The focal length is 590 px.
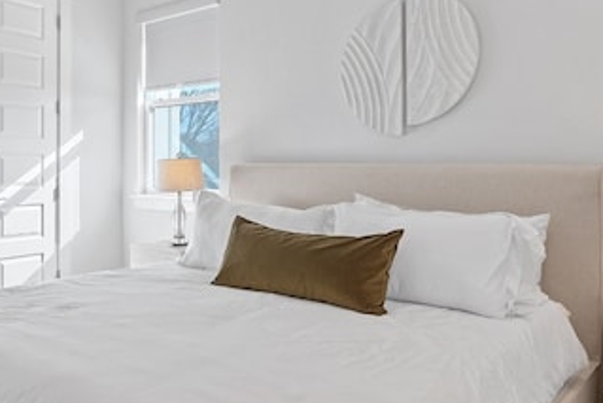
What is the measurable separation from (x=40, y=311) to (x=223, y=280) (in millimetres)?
792

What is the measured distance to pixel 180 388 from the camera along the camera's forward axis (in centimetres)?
136

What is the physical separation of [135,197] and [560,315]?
3225 millimetres

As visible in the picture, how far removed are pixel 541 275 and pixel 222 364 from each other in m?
1.80

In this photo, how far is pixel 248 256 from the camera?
252 cm

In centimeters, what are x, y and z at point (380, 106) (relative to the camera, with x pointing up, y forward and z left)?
(53, 332, -43)

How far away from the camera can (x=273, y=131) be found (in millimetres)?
3806

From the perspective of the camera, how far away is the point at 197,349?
5.40 ft

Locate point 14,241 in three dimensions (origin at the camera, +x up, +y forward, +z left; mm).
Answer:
(-277, 3915, 2016)

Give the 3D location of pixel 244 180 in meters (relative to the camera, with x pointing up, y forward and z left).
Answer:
(0.14, 3.76, 0.38)

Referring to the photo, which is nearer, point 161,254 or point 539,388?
point 539,388

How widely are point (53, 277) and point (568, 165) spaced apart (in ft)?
11.2

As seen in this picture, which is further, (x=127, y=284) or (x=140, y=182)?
(x=140, y=182)

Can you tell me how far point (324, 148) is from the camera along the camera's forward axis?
141 inches

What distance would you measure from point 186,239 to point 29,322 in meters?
2.12

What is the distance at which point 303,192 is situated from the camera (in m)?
3.46

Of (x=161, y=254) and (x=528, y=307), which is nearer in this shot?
(x=528, y=307)

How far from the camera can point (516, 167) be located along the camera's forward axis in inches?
111

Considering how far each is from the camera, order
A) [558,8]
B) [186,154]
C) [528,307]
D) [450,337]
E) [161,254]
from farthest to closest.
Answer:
[186,154]
[161,254]
[558,8]
[528,307]
[450,337]

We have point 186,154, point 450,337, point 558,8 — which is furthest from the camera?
point 186,154

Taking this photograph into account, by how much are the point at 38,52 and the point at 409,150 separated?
2.72 m

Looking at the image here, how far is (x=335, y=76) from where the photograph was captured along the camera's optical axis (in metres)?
3.52

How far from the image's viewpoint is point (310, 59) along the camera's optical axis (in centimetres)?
362
